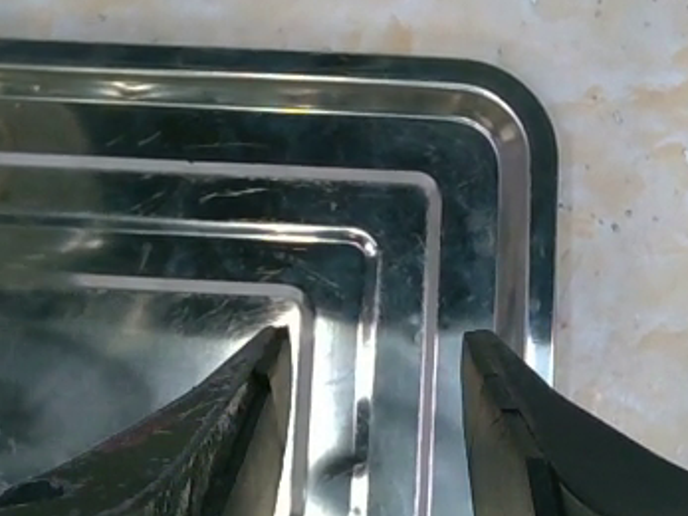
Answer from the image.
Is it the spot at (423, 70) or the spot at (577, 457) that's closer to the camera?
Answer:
the spot at (577, 457)
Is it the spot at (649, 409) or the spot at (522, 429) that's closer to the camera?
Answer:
the spot at (522, 429)
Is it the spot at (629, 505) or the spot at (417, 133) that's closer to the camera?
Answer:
the spot at (629, 505)
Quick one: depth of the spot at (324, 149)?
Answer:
about 11.3 inches
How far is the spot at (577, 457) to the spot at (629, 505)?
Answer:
about 0.6 inches
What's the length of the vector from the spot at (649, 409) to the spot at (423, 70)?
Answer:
about 5.7 inches
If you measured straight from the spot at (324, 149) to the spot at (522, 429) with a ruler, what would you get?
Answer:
about 8.0 inches
